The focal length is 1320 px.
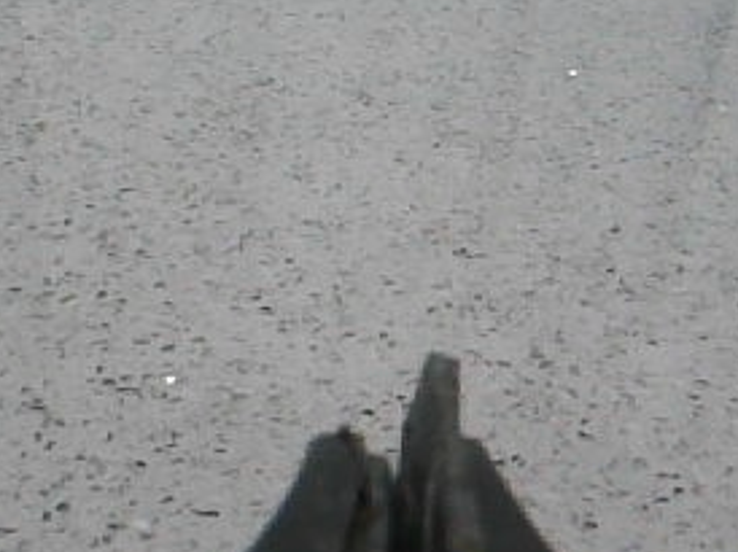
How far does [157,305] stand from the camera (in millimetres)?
258

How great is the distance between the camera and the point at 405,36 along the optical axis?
39.6 cm

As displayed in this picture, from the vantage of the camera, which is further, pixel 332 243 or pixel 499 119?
pixel 499 119

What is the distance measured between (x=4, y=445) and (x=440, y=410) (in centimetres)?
11.8

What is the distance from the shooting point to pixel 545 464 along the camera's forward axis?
0.23 m

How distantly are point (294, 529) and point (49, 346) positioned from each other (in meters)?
0.15

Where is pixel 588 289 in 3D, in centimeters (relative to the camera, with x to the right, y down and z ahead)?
(4.6, 0.3, 27.8)

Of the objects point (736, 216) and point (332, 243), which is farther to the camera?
point (736, 216)

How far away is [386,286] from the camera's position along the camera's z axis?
272 mm

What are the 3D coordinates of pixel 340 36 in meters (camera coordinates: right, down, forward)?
(-0.008, -0.071, 0.391)

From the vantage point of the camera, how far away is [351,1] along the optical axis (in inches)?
16.51

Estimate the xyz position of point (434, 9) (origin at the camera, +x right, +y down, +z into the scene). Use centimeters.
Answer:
(2.1, -8.5, 42.0)

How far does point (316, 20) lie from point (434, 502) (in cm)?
31.0

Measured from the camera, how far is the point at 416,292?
0.892 ft

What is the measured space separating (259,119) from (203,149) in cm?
2.4

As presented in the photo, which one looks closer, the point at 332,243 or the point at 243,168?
the point at 332,243

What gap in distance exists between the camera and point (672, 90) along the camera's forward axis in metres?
0.38

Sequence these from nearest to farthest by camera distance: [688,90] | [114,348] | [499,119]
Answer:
[114,348]
[499,119]
[688,90]

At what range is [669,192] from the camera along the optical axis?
321 millimetres

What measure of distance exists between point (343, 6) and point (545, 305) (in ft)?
0.57

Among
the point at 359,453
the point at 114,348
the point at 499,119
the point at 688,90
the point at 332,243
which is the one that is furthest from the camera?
the point at 688,90

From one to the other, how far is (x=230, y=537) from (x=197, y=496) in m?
0.01

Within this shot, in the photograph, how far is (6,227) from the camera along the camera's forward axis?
279mm
